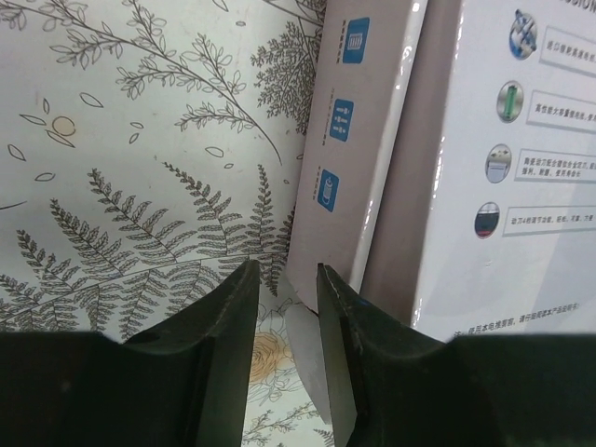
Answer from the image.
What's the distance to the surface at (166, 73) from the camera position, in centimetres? 14.4
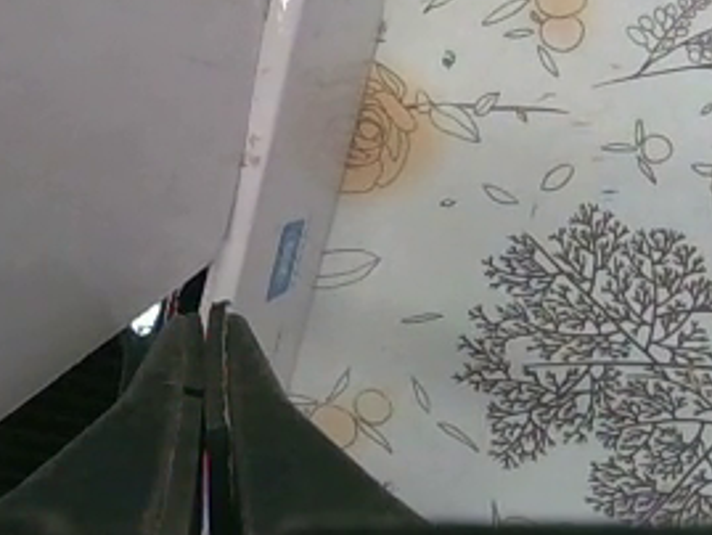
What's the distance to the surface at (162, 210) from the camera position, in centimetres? 15.0
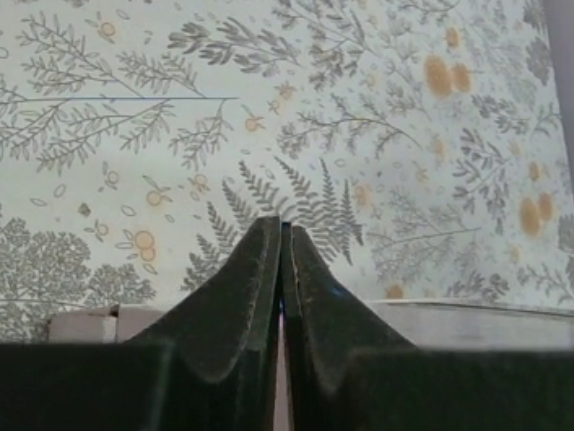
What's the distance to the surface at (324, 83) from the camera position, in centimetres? 45.8
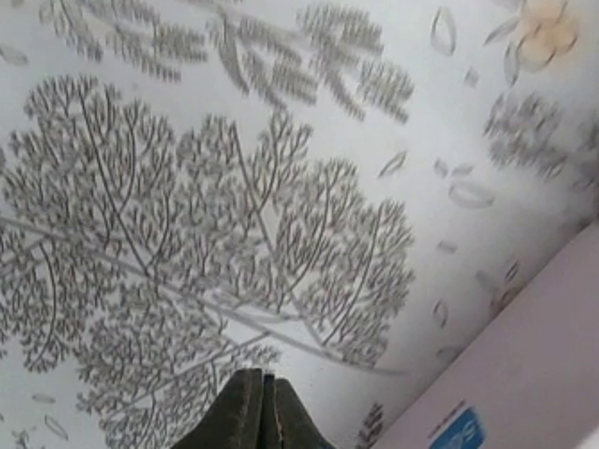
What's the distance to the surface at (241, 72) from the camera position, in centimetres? 16.7
